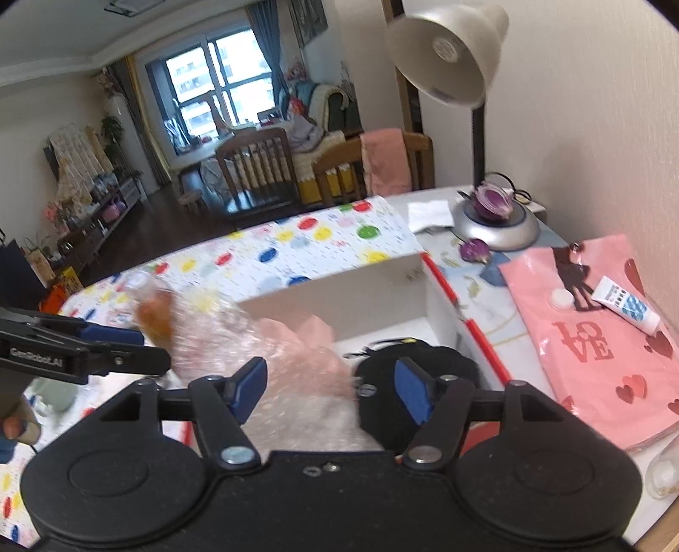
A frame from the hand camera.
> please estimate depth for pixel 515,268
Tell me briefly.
I'd estimate 428 millimeters.
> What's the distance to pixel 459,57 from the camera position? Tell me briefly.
The camera is 289 millimeters from pixel 459,57.
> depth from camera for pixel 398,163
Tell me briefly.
Estimated at 1068 millimeters.
